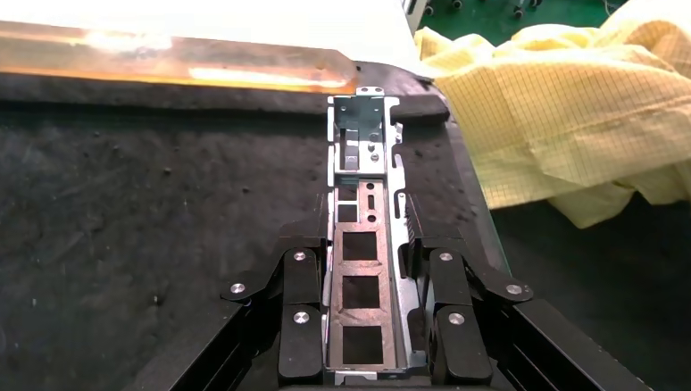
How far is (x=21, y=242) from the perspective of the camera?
17.2 centimetres

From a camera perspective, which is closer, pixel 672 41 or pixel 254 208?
pixel 254 208

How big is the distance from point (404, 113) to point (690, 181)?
242mm

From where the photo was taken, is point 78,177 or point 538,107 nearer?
point 78,177

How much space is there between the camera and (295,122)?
24.4 centimetres

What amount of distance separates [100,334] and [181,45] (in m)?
0.183

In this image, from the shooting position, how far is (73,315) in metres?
0.160

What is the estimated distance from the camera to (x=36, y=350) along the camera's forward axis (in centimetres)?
15.1

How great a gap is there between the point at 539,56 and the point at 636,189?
5.43 inches

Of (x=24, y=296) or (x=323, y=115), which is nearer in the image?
(x=24, y=296)

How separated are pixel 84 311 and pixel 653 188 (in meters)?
0.394

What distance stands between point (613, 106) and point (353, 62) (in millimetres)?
217

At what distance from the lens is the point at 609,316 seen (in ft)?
1.033

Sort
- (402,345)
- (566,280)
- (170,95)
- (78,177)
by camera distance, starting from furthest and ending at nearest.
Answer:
(566,280), (170,95), (78,177), (402,345)

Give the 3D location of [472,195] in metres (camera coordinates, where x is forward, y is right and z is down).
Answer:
(0.251, 0.082, 0.000)

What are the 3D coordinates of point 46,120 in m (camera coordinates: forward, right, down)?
(0.208, -0.160, -0.040)

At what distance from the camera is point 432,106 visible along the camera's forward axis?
0.871ft

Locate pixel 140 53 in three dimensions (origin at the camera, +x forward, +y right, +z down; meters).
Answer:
(0.243, -0.128, -0.089)

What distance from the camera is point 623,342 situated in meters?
0.305

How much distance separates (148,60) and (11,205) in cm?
11.3

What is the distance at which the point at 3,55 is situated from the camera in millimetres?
220

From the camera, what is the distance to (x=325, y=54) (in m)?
0.278

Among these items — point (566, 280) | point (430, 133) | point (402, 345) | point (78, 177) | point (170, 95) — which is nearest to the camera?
point (402, 345)
